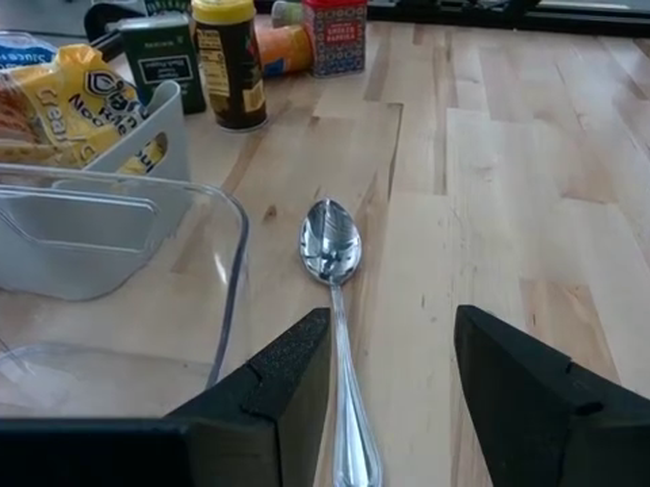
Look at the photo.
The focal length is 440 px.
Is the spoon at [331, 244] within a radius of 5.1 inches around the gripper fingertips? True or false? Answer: False
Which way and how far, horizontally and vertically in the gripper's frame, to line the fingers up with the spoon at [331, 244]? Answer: Left: 1.0 inches, then down: 1.4 inches
